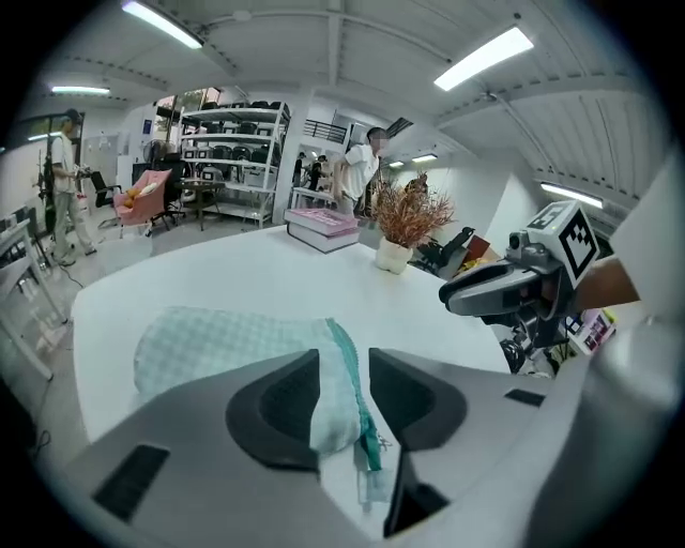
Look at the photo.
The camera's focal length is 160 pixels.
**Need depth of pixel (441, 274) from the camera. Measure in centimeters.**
Around 286.9 centimeters.

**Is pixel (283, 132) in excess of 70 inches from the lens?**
Yes.

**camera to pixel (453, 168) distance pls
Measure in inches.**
Estimated at 123.7 inches.

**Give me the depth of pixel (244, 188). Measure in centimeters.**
Estimated at 203.8 centimeters.

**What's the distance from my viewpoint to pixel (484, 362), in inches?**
Maybe 8.6 inches.

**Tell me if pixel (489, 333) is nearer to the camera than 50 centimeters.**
Yes.

